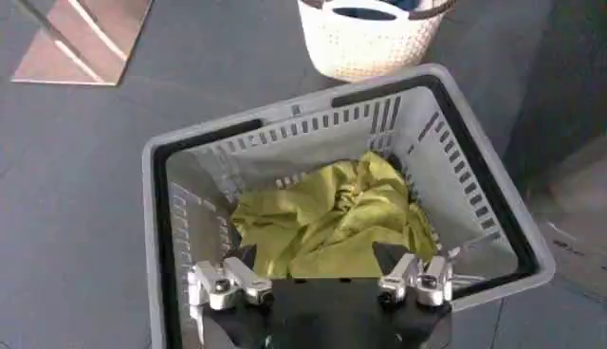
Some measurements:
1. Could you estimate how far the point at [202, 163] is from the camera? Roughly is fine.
0.46 metres
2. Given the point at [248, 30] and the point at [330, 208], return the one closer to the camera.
The point at [330, 208]
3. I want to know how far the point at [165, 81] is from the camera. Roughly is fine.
0.76 metres
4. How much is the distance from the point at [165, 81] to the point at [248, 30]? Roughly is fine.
0.24 metres
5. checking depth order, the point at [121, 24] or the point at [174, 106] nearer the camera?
The point at [174, 106]
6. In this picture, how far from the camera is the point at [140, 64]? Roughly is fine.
0.79 metres
